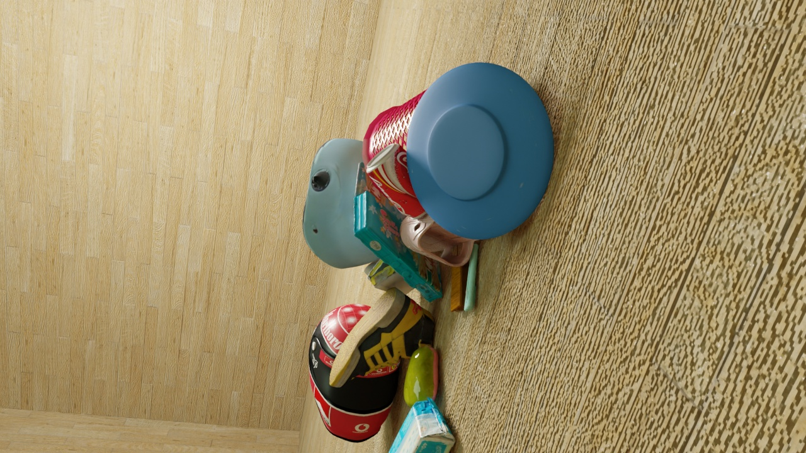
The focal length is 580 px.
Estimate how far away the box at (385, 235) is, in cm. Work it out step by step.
Edges: (355, 189), (440, 298)
True size parallel to the image plane ≈ 24.4 cm
Size in pixels = √((440 − 355)² + (298 − 189)²) = 138 px
Depth = focal length × true size ÷ size in pixels = 580 × 24.4 ÷ 138 = 102.6 cm
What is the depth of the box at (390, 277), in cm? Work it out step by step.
Edges: (373, 262), (405, 294)
True size parallel to the image plane ≈ 8.7 cm
Size in pixels = √((405 − 373)² + (294 − 262)²) = 45 px
Depth = focal length × true size ÷ size in pixels = 580 × 8.7 ÷ 45 = 112.1 cm
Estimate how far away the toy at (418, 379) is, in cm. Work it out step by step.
Edges: (422, 344), (422, 400)
True size parallel to the image plane ≈ 9.5 cm
Size in pixels = 400 − 344 = 56 px
Depth = focal length × true size ÷ size in pixels = 580 × 9.5 ÷ 56 = 98.4 cm
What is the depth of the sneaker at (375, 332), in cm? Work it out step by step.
Edges: (329, 378), (434, 322)
True size parallel to the image plane ≈ 22.4 cm
Size in pixels = √((434 − 329)² + (378 − 322)²) = 119 px
Depth = focal length × true size ÷ size in pixels = 580 × 22.4 ÷ 119 = 109.2 cm
